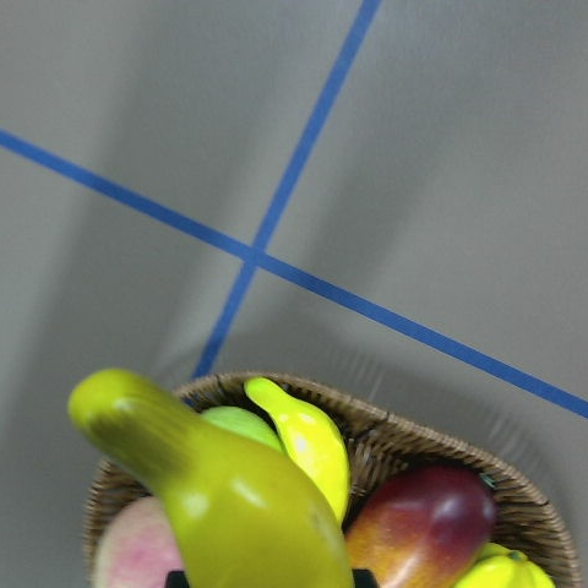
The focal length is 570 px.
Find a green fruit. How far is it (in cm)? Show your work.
Location: (234, 419)
Edges: (209, 408), (277, 436)
Apparent size = √((277 - 209)² + (436 - 408)²) = 74 px
True size ≈ 4.6 cm
Depth = focal length · true size / apparent size = 570 · 4.6 / 74 = 35.4 cm
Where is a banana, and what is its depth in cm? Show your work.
Location: (312, 441)
Edges: (264, 377), (348, 488)
Apparent size = √((348 - 264)² + (488 - 377)²) = 139 px
True size ≈ 8.4 cm
Depth = focal length · true size / apparent size = 570 · 8.4 / 139 = 34.4 cm
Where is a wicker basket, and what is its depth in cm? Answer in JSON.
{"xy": [386, 441], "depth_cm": 35.7}
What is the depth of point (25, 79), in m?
0.377
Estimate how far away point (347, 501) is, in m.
0.341
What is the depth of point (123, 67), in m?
0.370
